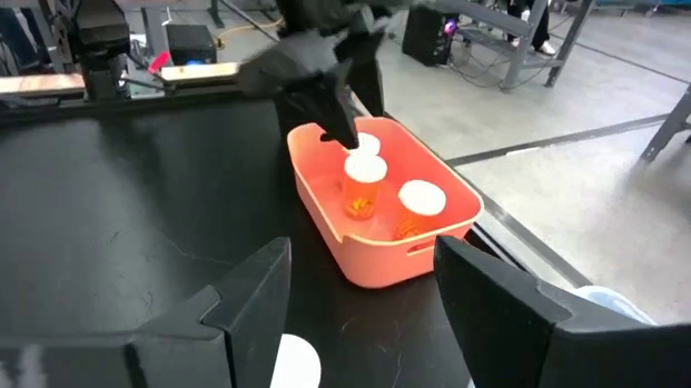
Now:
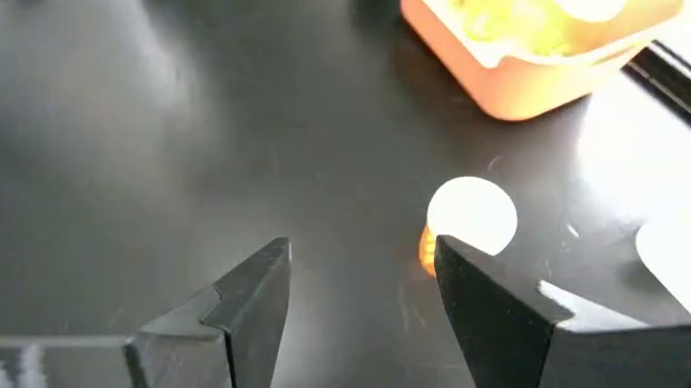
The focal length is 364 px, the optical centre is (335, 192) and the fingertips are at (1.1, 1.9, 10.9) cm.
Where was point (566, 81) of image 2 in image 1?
[397, 261]
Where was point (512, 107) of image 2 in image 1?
[364, 277]
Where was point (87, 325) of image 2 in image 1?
out of view
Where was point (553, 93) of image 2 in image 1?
[391, 269]
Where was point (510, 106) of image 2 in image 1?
[362, 275]
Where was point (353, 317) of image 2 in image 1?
out of view
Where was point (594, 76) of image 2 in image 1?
[417, 260]
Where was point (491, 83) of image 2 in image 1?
[344, 255]
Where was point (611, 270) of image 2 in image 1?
out of view
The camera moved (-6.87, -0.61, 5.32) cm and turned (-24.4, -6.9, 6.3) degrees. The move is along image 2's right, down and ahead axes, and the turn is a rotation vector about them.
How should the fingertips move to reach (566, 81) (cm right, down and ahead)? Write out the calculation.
Same point in image 1: (397, 261)
Lens distortion: small
Corrected for the turn = (397, 261) rotated by (24.4, 6.9, -6.3) degrees = (444, 93)
Shift in x = 444 - 566 = -122 px
Pixels from centre = 444 - 335 = 109 px
Depth = (focal length × move right - pixels from centre × move ahead) / shift = (364 × (-6.87) - 109 × 5.32) / (-122) = (-2500.68 - 579.88) / (-122) = -3080.56 / (-122) = 25.3 cm
Right of the camera ≈ 16.3 cm
Down from the camera ≈ -7.8 cm
From the fingertips = (right, down, depth) - fingertips = (16.3, -7.8, 25.3) - (1.1, 1.9, 10.9) = (15.2, -9.7, 14.4) cm
Between the fingers? no
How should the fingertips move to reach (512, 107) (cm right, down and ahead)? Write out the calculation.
Same point in image 1: (364, 277)
Lens distortion: small
Corrected for the turn = (364, 277) rotated by (24.4, 6.9, -6.3) degrees = (410, 113)
Shift in x = 410 - 512 = -102 px
Pixels from centre = 410 - 335 = 75 px
Depth = (focal length × move right - pixels from centre × move ahead) / shift = (364 × (-6.87) - 75 × 5.32) / (-102) = (-2500.68 - 399) / (-102) = -2899.68 / (-102) = 28.4 cm
Right of the camera = (x - centre x) × depth / focal length = (512 - 335) × 28.4 / 364 = 13.8 cm
Down from the camera = (y - centre y) × depth / focal length = (107 - 192) × 28.4 / 364 = -6.6 cm
From the fingertips = (right, down, depth) - fingertips = (13.8, -6.6, 28.4) - (1.1, 1.9, 10.9) = (12.7, -8.5, 17.5) cm
Between the fingers? no
